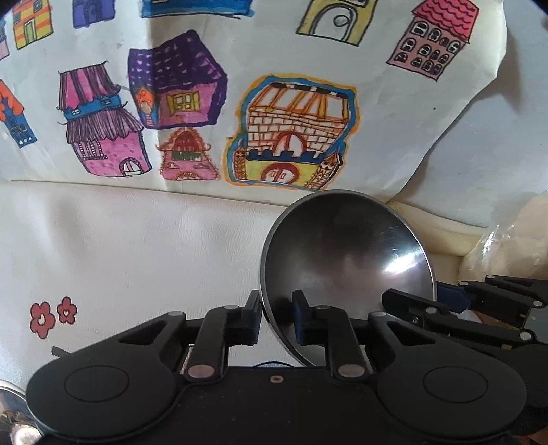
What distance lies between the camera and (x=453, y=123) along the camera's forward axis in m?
0.133

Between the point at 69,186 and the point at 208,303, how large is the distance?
0.183m

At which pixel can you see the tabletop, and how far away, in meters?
(137, 257), 0.177 meters

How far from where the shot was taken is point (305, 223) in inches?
6.44

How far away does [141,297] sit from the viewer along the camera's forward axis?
0.165 metres

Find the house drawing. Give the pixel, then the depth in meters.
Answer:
(192, 103), 0.135 meters

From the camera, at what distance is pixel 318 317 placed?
0.104m

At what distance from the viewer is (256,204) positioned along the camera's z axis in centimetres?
21.3

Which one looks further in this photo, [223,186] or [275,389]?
[223,186]

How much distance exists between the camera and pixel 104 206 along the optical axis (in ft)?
0.616

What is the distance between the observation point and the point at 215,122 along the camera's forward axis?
5.85 inches

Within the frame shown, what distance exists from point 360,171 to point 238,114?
0.321 ft

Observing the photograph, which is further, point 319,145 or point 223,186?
point 223,186

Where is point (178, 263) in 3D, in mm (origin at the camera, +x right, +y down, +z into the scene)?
(-74, 20, 182)

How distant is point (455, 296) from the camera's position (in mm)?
141

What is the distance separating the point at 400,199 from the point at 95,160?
0.891 ft

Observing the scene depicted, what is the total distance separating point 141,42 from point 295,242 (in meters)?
0.152

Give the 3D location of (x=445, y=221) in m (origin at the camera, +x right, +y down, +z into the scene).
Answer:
(0.174, -0.015, 0.221)

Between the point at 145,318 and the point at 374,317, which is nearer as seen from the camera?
the point at 374,317
